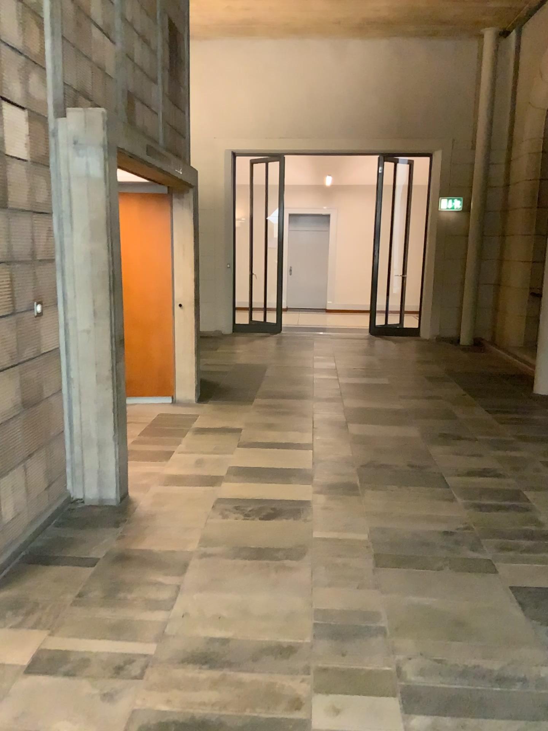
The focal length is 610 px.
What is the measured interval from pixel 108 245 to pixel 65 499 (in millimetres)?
1532

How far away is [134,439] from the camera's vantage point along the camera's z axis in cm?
477

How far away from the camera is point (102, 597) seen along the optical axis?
2682 mm

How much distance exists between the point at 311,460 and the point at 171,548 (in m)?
1.53

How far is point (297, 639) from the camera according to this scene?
240 cm

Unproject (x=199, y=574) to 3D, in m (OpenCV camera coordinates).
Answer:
(-0.35, 1.02, 2.87)

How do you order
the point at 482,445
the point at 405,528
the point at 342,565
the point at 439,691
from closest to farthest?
the point at 439,691 → the point at 342,565 → the point at 405,528 → the point at 482,445

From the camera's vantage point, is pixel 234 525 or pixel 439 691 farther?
pixel 234 525

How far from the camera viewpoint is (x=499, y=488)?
12.9 ft

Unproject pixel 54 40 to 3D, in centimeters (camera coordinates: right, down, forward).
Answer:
(-118, -172, 329)

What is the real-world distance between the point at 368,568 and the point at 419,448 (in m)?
1.90

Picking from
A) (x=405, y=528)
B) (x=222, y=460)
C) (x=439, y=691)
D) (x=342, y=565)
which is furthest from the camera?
(x=222, y=460)

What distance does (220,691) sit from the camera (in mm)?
2121

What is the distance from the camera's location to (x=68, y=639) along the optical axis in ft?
7.84

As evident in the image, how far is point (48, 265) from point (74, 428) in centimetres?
97

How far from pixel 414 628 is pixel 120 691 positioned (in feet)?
3.85

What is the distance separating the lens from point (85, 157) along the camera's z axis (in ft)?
10.9

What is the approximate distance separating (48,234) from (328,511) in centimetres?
223

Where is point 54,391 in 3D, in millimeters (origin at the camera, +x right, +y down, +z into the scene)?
(-1256, 194, 3492)

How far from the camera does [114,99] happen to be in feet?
13.9

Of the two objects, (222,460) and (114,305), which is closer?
(114,305)

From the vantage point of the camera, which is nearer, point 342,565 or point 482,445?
point 342,565

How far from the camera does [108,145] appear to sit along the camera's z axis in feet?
11.2
